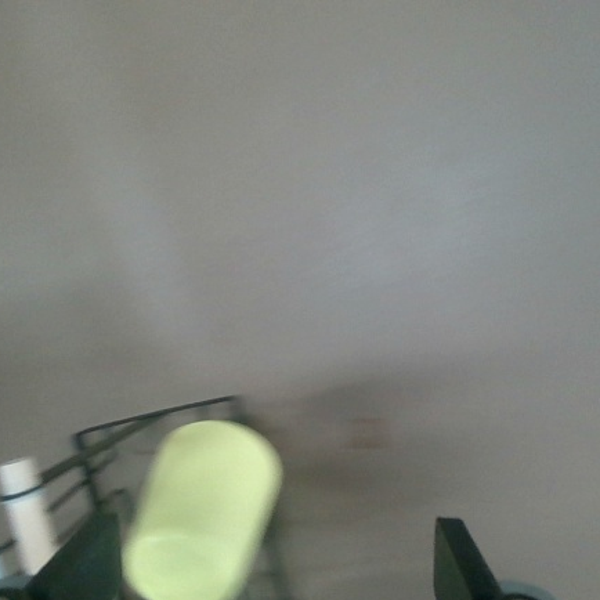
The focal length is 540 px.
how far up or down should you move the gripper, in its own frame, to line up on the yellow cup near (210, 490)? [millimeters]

In the tool frame, the vertical correction needed to align with the yellow cup near (210, 490) is 28 mm down.

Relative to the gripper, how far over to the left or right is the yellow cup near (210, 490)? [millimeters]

41 mm left to line up with the yellow cup near (210, 490).

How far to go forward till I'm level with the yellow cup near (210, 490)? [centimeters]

About 9.7 cm.

